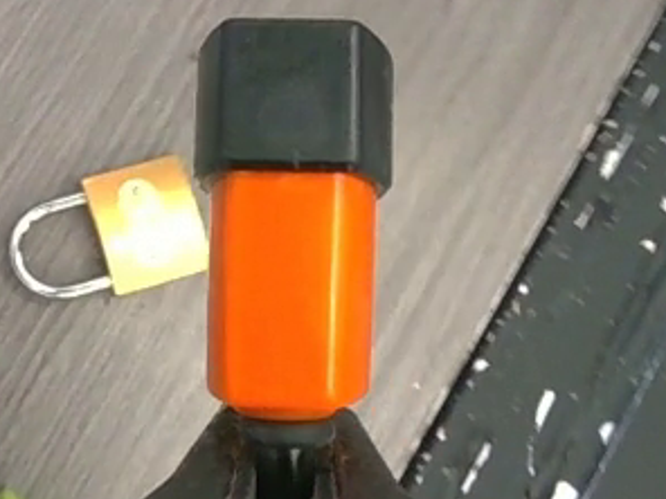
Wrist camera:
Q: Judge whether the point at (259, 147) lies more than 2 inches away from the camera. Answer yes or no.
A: Yes
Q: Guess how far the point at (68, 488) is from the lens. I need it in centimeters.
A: Approximately 29.2 centimeters
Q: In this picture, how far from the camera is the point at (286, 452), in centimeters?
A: Approximately 10.9 centimeters
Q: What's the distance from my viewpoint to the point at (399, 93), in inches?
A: Approximately 13.1 inches
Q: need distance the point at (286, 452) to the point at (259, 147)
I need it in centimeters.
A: Approximately 3.5 centimeters
